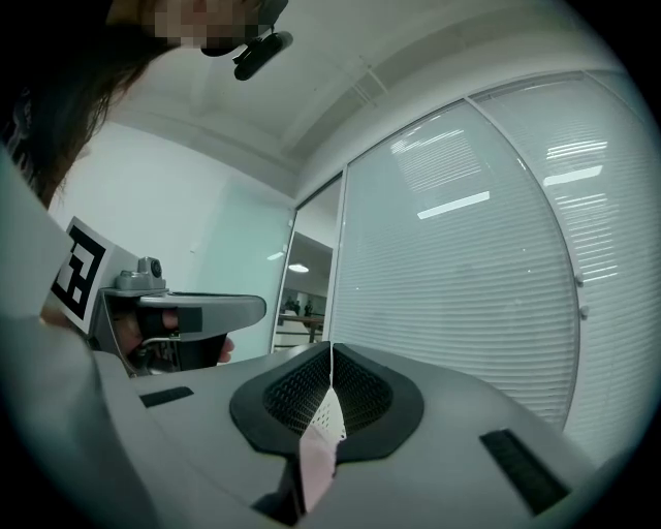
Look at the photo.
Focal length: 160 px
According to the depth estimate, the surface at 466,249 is 19 in from the camera.
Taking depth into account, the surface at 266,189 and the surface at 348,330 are 71 in apart.
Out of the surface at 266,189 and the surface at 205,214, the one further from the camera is the surface at 266,189.
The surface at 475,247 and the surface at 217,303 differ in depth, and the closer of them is the surface at 217,303.
